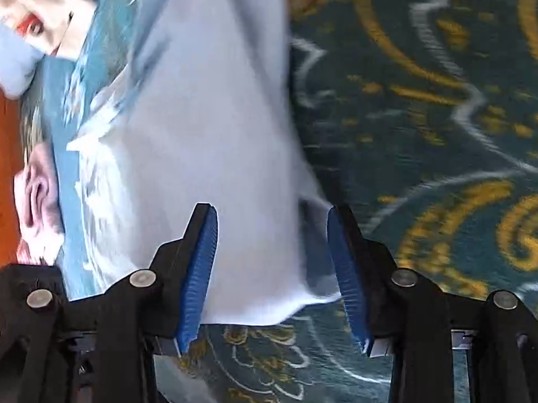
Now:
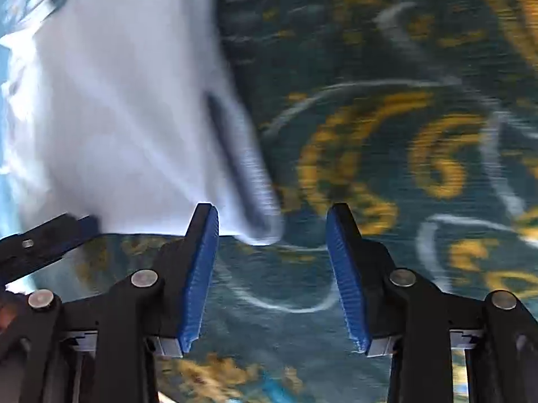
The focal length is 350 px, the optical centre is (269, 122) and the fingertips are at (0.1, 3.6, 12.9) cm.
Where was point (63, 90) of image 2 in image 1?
[144, 195]
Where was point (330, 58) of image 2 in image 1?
[413, 160]
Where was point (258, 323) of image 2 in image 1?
[367, 396]
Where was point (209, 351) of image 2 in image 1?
out of view
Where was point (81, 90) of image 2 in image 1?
[163, 191]
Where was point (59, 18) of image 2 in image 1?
[128, 121]
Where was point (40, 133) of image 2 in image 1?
[123, 234]
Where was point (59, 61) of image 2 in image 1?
[134, 163]
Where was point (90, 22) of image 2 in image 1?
[162, 124]
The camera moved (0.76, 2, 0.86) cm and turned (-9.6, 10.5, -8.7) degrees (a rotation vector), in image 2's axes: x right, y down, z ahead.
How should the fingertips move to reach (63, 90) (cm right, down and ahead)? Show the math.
In image 1: (144, 195)
Lens distortion: too large to triangulate
Depth by eye ≈ 22.7 cm
Right of the camera ≈ -15.4 cm
Down from the camera ≈ -2.4 cm
From the fingertips = (right, down, depth) - fingertips = (-15.4, -2.4, 22.7) - (0.1, 3.6, 12.9) = (-15.5, -6.0, 9.8) cm
Is that point where the fingertips would close? no
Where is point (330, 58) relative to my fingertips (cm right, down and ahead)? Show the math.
In image 1: (413, 160)
Lens distortion: too large to triangulate
Depth by eye ≈ 11.1 cm
Right of the camera = (x - centre x) × depth / focal length = (330 - 269) × 11.1 / 350 = 1.9 cm
Down from the camera = (y - centre y) × depth / focal length = (58 - 122) × 11.1 / 350 = -2.0 cm
From the fingertips = (right, down, depth) - fingertips = (1.9, -2.0, 11.1) - (0.1, 3.6, 12.9) = (1.8, -5.6, -1.8) cm
Is that point where the fingertips would close? no
